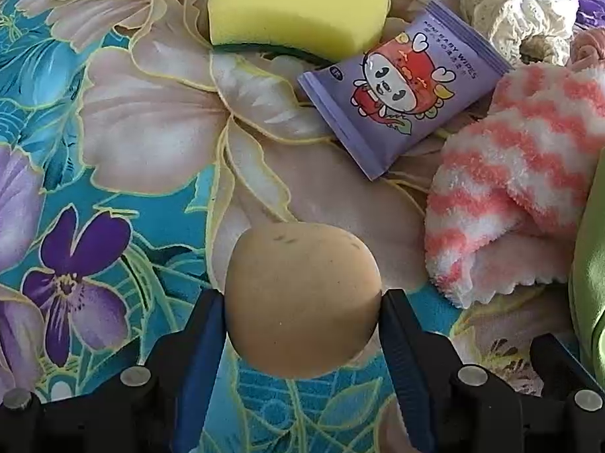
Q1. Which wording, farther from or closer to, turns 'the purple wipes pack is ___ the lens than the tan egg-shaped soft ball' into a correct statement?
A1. Farther from

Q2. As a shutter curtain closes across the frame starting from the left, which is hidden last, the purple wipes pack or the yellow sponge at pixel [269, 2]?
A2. The purple wipes pack

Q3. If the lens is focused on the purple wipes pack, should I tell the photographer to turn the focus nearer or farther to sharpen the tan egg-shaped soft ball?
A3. Nearer

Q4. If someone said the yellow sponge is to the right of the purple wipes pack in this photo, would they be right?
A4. No

